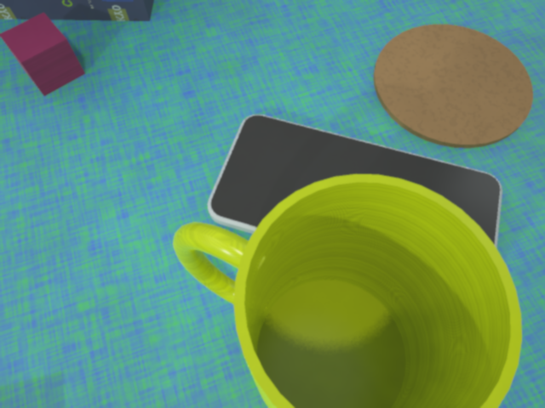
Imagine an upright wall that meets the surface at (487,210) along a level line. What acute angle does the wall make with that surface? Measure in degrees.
90°.
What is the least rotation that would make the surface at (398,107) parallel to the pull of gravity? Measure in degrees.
90°.
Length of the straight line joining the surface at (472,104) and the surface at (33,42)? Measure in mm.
279 millimeters.
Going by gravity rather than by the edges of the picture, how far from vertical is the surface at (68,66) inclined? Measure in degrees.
0°.
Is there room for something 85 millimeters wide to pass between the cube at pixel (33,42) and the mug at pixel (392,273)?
Yes.
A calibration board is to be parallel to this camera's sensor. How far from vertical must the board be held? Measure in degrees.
64°.
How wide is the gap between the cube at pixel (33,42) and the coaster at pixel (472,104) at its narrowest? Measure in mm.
196 millimeters.
